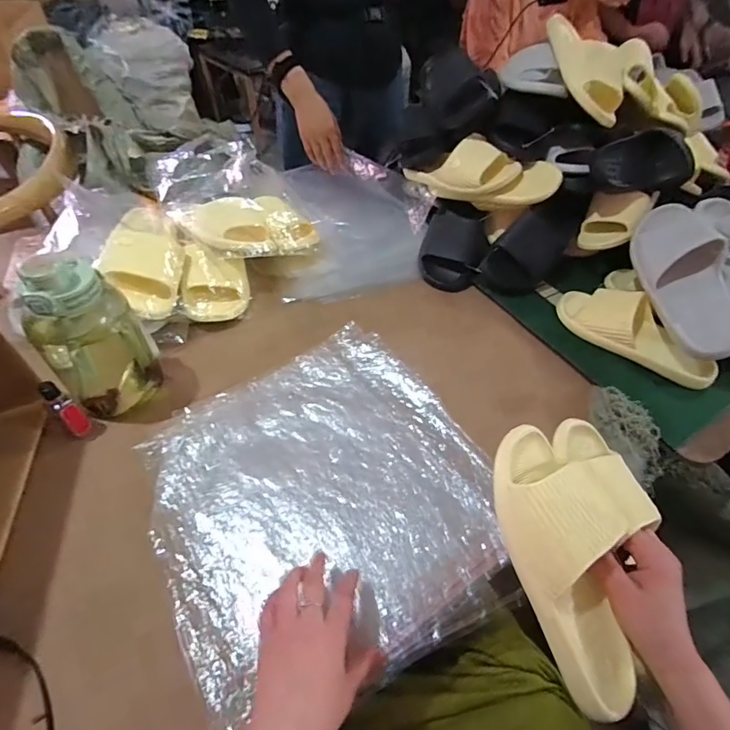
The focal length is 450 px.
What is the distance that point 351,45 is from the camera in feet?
3.595

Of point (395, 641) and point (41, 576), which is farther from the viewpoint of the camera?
point (41, 576)

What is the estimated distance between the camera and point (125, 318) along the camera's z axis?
59.9cm

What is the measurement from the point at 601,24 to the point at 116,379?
5.780 feet

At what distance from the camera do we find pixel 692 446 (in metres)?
0.595

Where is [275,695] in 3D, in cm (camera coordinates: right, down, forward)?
(-6.9, 26.3, 35.9)

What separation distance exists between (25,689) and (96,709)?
7.0 centimetres

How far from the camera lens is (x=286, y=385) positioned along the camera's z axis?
0.678m

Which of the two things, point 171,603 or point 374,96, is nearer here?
point 171,603

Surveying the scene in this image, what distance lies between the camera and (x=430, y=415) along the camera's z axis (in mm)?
641

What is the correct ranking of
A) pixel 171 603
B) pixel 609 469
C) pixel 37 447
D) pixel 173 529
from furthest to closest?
pixel 37 447, pixel 173 529, pixel 171 603, pixel 609 469

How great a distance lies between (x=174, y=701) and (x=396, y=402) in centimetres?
41.1

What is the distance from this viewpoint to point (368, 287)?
82.9cm

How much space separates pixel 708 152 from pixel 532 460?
1.023m

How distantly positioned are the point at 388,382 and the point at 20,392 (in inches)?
19.32

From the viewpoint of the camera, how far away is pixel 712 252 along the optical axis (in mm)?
649

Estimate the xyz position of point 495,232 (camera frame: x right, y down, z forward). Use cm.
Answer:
(26.6, -26.5, 88.7)

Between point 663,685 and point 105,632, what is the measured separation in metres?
0.528

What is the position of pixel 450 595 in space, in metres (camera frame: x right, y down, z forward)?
(0.097, 0.256, 0.485)

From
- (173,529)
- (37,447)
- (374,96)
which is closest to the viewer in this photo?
(173,529)

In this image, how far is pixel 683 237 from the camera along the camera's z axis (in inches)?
26.19

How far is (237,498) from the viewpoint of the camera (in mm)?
562

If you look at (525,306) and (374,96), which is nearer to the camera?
(525,306)
